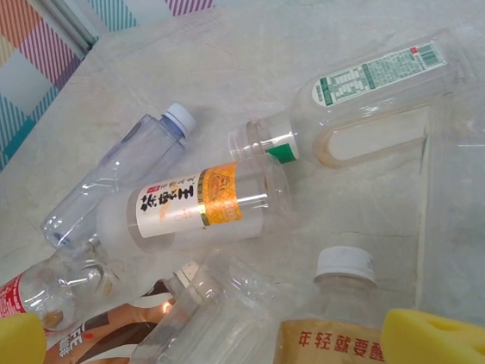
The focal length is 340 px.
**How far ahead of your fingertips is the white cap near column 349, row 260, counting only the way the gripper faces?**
Around 7.9 cm.

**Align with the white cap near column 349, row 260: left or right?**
Right.

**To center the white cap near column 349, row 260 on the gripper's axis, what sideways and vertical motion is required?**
Right 7.4 cm, down 3.5 cm.

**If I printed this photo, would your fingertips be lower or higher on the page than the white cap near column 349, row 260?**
Lower.

